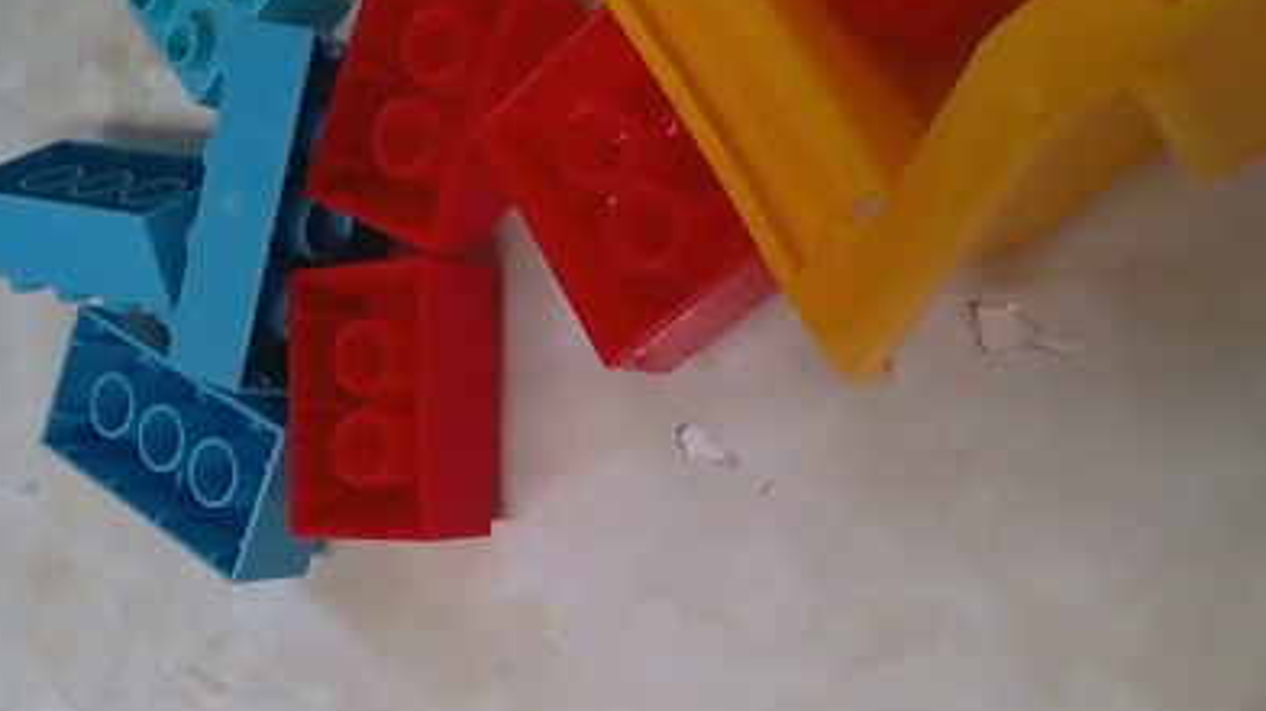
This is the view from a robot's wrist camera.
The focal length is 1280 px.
Question: To drag the small red lego located at (395,337) away from the blue brick located at (188,450), should I pull it rightward in the picture? Return JSON.
Answer: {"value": "yes"}

Question: If you crop this photo a little at a time from the bottom edge, which of the blue brick located at (188,450) or the small red lego located at (395,337) gets cut off first? Return JSON.
Answer: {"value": "the blue brick"}

Question: If I'm looking into the lens and want the blue brick located at (188,450) moved next to the small red lego located at (395,337), do I move it to my left or right? Return JSON.
Answer: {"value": "left"}

